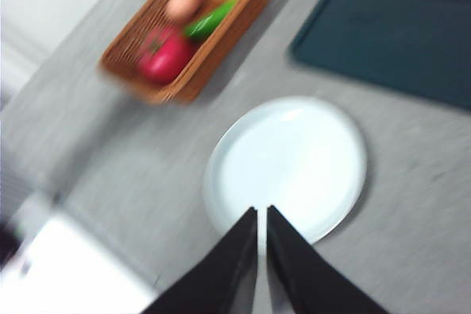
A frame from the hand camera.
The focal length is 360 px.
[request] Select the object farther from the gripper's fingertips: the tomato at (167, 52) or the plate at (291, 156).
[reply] The tomato
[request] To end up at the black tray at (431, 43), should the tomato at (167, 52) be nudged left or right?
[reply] Right
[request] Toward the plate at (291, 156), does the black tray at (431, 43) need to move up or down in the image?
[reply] Down
